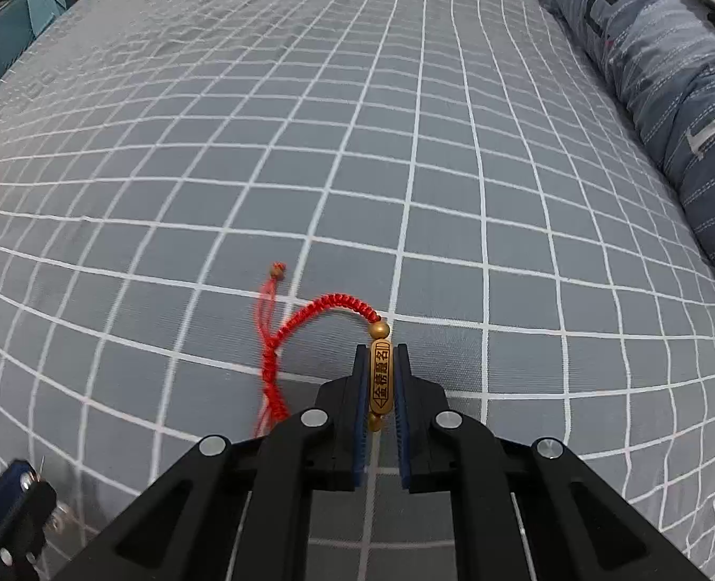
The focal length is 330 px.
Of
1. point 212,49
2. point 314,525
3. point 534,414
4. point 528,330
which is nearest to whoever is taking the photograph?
point 314,525

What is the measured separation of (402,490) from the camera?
0.123 meters

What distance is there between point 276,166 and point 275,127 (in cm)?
4.6

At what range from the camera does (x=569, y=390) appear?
14.4 centimetres

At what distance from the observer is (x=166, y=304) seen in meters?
0.150

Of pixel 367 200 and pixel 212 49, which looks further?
pixel 212 49

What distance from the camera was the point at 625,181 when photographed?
24.3 centimetres

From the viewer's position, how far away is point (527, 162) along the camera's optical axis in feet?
0.742

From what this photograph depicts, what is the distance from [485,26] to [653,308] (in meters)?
0.497

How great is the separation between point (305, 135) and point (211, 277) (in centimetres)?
12.6

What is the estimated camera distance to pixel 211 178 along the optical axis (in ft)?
0.627

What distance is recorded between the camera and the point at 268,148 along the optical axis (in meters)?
0.208

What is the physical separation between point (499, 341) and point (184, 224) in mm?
189

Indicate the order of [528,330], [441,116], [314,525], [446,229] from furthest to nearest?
[441,116] → [446,229] → [528,330] → [314,525]

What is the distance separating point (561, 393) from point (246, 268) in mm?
179

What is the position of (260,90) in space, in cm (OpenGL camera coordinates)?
(-9.1, 17.7, -24.5)

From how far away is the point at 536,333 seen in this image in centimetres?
15.8

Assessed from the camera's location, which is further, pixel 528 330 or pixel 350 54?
pixel 350 54

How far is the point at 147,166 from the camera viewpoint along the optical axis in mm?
194

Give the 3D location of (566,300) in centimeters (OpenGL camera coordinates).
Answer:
(12.5, -0.7, -16.8)

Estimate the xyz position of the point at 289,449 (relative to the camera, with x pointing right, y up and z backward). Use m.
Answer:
(-0.016, -0.037, -0.069)

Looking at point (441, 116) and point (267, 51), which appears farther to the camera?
point (267, 51)
